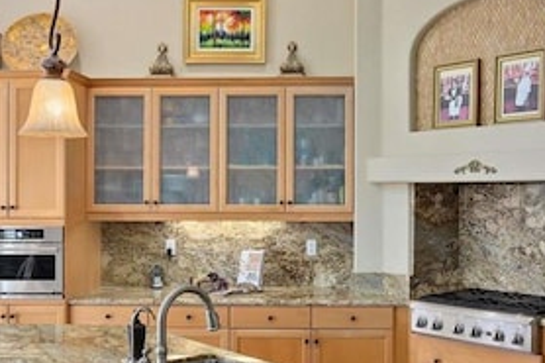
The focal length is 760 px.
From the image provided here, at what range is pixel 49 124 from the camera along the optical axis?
288cm

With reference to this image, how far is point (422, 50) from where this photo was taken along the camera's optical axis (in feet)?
16.3

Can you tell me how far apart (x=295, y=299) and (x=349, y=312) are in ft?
1.26

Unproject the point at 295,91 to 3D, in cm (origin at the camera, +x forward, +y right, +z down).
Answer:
(532, 17, -62)

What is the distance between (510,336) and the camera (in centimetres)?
402

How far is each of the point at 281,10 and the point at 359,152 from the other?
1.25 m

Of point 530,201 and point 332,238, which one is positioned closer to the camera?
point 530,201

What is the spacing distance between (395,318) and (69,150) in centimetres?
244

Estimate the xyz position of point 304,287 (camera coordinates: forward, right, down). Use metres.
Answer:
(5.47, 0.24, 0.77)

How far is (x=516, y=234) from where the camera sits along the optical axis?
471cm

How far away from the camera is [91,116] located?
551 cm

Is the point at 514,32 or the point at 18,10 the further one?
the point at 18,10

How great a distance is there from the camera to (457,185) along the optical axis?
16.9 feet

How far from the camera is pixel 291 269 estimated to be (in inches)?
218

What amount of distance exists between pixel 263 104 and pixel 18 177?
1.70m

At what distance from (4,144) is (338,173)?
2.23 m

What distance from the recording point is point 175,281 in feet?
18.6

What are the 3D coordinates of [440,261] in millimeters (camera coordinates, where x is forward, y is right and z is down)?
(5037, 1139, 545)

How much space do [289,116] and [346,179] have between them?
59 cm

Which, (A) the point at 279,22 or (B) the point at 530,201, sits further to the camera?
(A) the point at 279,22

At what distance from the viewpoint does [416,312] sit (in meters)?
4.60
